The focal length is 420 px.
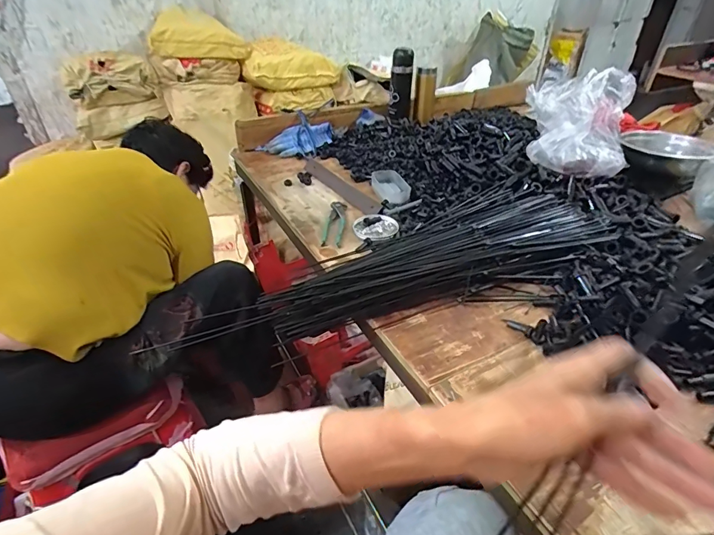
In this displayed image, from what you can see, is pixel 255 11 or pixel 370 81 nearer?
pixel 370 81

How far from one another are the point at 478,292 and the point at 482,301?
0.018 meters

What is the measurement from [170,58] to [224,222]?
99.0cm

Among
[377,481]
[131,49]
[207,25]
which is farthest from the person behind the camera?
[131,49]

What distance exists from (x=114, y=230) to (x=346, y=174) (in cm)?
53.7

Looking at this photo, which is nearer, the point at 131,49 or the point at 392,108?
the point at 392,108

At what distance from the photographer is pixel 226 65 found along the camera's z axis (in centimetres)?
206.0

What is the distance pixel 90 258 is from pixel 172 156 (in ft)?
1.311

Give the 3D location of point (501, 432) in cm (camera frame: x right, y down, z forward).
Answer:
(8.2, 9.3, 23.8)

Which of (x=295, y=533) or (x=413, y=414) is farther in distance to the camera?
(x=295, y=533)

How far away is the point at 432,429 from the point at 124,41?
2.868m

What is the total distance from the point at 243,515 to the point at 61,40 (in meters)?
2.658

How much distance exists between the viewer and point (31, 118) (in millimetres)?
2134

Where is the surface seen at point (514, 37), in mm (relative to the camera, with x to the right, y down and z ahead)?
(904, -1320, 2422)

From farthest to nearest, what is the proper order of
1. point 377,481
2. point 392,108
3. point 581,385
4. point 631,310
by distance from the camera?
1. point 392,108
2. point 631,310
3. point 377,481
4. point 581,385

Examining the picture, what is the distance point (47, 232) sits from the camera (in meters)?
0.706

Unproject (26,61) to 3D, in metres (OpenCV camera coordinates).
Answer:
(-1.584, -0.991, 2.021)

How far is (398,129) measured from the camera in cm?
115.1

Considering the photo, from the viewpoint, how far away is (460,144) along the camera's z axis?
1119mm

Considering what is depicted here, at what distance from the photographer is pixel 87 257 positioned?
0.744 m

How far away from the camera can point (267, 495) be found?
1.074 ft

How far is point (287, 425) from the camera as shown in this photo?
0.329m

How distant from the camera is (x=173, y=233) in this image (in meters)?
0.844
